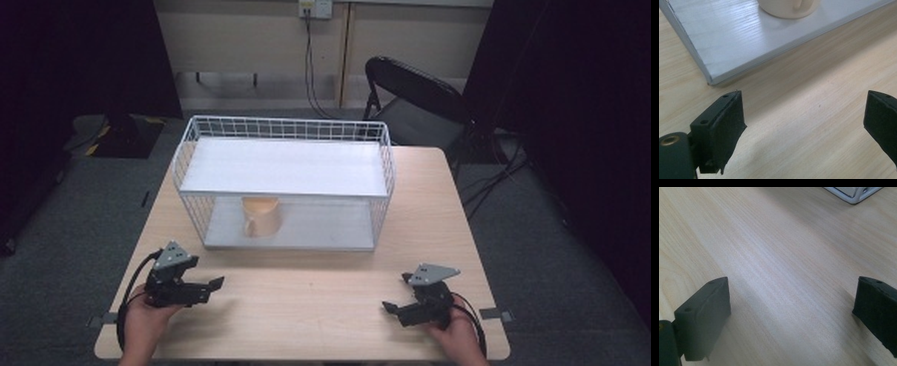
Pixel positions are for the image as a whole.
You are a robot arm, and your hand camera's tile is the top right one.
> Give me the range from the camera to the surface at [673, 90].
about 16.4 centimetres
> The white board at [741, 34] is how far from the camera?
about 18.6 centimetres
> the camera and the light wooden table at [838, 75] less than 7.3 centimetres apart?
no
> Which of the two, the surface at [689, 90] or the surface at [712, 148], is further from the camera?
the surface at [689, 90]
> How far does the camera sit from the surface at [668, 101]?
about 15.8 centimetres
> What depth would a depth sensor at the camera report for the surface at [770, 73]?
about 17.7 centimetres
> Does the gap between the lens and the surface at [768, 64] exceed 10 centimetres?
yes
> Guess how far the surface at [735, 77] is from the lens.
about 17.3 centimetres
